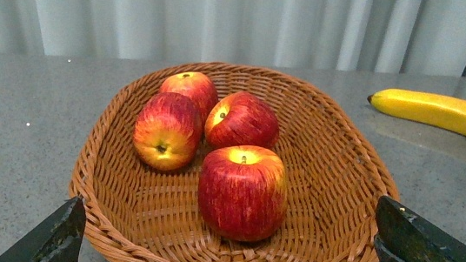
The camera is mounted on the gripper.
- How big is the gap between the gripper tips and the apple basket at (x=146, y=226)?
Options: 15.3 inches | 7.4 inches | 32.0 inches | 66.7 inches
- 7.4 inches
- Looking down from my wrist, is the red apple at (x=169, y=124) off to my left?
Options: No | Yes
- Yes
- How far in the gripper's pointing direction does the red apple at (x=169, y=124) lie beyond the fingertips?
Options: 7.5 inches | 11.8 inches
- 7.5 inches
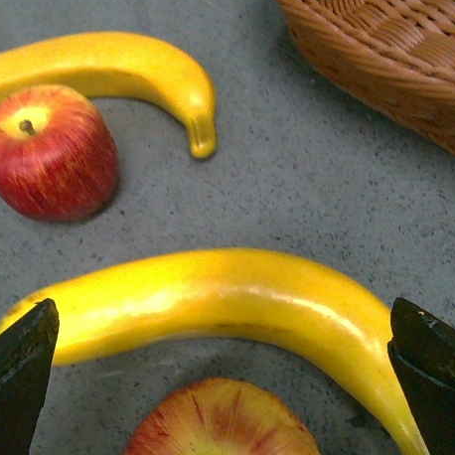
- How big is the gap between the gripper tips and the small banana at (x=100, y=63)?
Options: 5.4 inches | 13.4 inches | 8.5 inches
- 8.5 inches
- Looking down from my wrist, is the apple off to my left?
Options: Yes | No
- Yes
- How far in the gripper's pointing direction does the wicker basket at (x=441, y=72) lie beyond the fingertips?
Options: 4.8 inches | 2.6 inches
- 4.8 inches
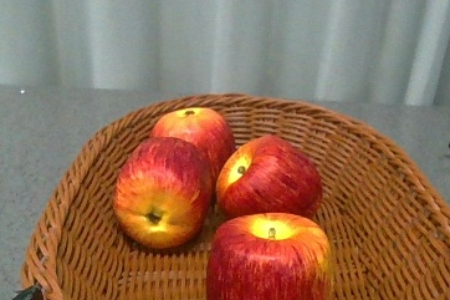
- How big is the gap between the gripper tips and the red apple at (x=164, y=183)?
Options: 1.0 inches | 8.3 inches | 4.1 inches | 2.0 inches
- 8.3 inches
